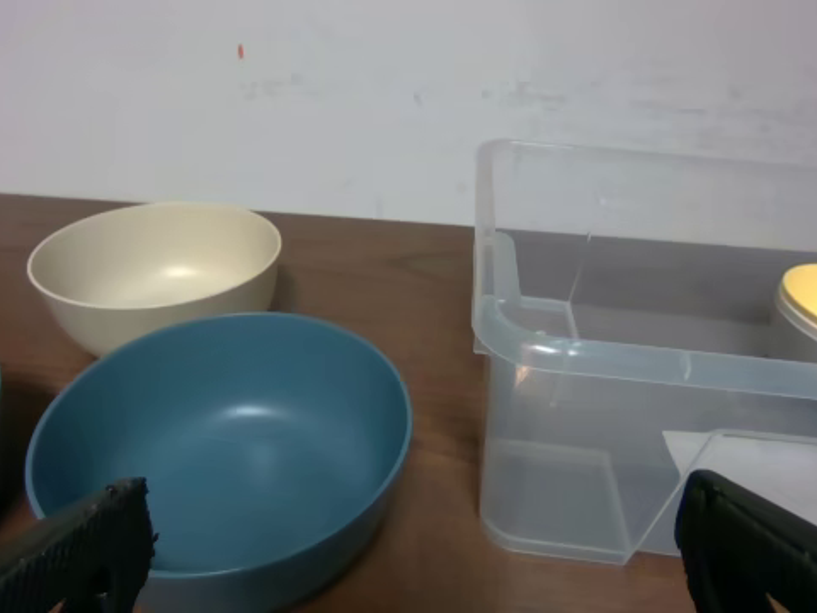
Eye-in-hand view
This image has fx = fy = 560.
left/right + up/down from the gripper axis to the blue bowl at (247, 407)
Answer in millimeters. The alignment correction needed for the blue bowl at (247, 407) in the tool frame is 95 mm to the left and 131 mm down.
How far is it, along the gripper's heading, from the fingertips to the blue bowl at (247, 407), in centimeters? 20.5 cm in the pointing direction.
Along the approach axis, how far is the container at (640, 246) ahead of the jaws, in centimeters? 33.7 cm along the approach axis.
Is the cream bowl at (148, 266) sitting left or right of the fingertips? left
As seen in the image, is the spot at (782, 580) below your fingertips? Yes.
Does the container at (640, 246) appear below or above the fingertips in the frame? In the frame, the container at (640, 246) is above the fingertips.
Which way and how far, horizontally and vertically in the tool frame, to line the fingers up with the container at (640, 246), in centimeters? To center the container at (640, 246) on the tool axis, the gripper moves 18.4 cm to the right and 7.3 cm down.
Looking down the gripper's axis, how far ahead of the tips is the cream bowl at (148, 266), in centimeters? 36.1 cm or so.
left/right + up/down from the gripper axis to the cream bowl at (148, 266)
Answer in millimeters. The alignment correction needed for the cream bowl at (148, 266) in the gripper frame is 215 mm to the left and 101 mm down.
